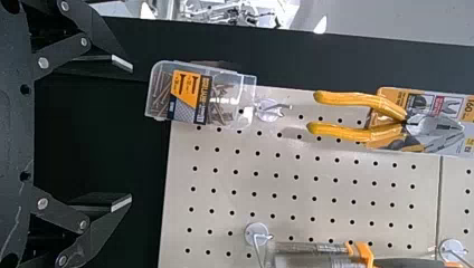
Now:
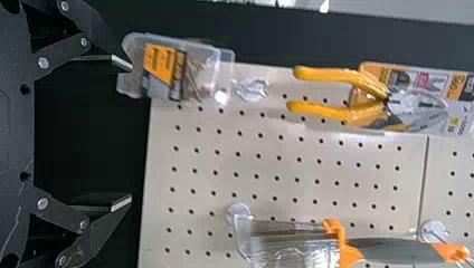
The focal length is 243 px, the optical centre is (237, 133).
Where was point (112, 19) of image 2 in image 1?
[133, 44]
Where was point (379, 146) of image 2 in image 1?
[394, 165]
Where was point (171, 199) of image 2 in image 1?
[190, 219]
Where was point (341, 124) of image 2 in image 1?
[356, 144]
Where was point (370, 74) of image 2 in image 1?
[387, 97]
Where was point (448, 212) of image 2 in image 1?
[466, 230]
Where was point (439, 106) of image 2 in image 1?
[456, 128]
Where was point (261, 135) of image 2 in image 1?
[278, 155]
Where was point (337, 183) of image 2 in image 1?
[353, 202]
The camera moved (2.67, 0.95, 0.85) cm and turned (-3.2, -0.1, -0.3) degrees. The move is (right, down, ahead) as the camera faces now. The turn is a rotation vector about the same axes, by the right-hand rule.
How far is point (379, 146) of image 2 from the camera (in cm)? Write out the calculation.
Same point in image 1: (394, 165)
Lens distortion: small
Without the rotation = (394, 165) rotated by (3.2, 0.1, 0.3) degrees = (394, 152)
Parallax in x = 394 - 379 = 15 px
Pixels from centre = 394 - 237 = 157 px
Depth = (focal length · move right - pixels from centre · move ahead) / parallax = (243 · 2.67 - 157 · 0.85) / 15 = (648.81 - 133.45) / 15 = 515.36 / 15 = 34.4 cm
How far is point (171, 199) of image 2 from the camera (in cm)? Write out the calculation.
Same point in image 1: (190, 219)
Lens distortion: small
Without the rotation = (190, 219) rotated by (3.2, 0.1, 0.3) degrees = (191, 204)
Parallax in x = 191 - 171 = 20 px
Pixels from centre = 191 - 237 = -46 px
Depth = (focal length · move right - pixels from centre · move ahead) / parallax = (243 · 2.67 - (-46) · 0.85) / 20 = (648.81 - (-39.1)) / 20 = 687.91 / 20 = 34.4 cm
